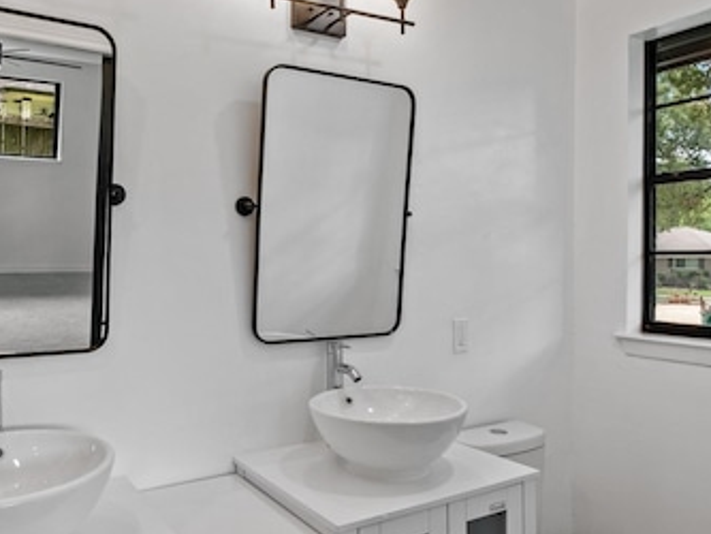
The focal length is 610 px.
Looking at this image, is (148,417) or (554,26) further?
(554,26)

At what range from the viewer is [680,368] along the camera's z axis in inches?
87.9

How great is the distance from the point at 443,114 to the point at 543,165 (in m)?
0.55

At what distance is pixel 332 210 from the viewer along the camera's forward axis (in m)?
1.84

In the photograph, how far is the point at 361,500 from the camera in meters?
1.41

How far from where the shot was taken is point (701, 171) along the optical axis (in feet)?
7.48

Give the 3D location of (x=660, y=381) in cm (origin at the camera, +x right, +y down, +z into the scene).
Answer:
(107, 40, 228)

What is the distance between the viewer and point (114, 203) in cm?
146

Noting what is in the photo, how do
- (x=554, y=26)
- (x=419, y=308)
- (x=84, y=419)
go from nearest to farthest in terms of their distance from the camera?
1. (x=84, y=419)
2. (x=419, y=308)
3. (x=554, y=26)

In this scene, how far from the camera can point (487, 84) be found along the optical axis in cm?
225

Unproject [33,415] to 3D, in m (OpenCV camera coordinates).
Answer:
(-0.76, 0.35, 1.37)

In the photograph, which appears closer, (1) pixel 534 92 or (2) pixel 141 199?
(2) pixel 141 199

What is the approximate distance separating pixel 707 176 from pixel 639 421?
913 mm

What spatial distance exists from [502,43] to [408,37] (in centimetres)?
46

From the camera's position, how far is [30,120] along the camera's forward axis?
1338 millimetres

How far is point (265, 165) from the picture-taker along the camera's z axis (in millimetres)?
1675

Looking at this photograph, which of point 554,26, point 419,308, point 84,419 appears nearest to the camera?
point 84,419

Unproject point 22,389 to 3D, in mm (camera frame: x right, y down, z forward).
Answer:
(-777, 284, 1361)

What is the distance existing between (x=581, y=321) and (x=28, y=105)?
6.94 feet

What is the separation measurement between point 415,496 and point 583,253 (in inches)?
56.8

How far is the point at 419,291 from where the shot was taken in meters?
2.08

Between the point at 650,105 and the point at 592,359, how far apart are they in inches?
39.5

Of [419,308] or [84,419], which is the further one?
[419,308]
